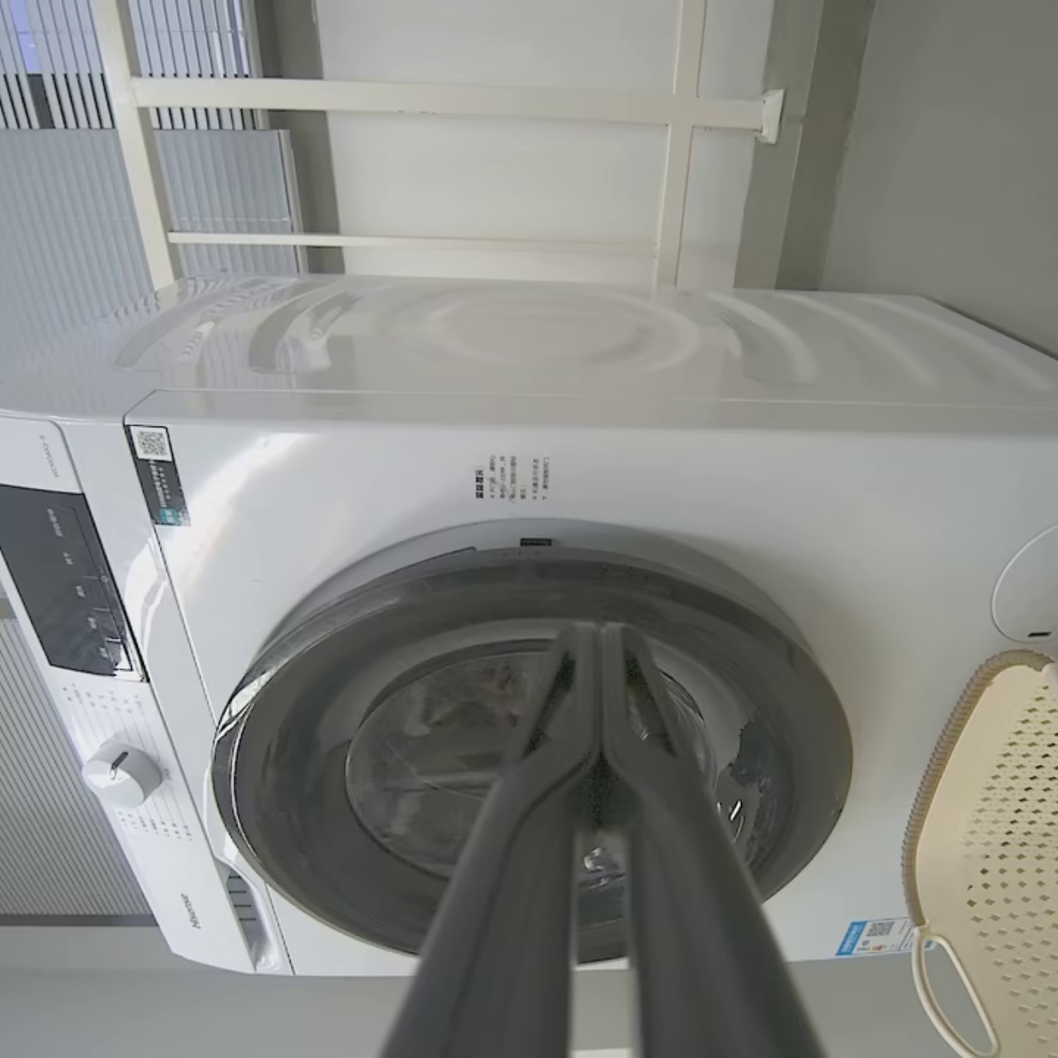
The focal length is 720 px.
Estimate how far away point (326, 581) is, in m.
0.45
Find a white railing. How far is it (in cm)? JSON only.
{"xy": [673, 108], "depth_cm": 93.9}
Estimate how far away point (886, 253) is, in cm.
84.6
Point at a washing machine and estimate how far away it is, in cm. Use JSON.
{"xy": [321, 479], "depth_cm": 41.6}
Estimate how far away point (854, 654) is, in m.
0.50
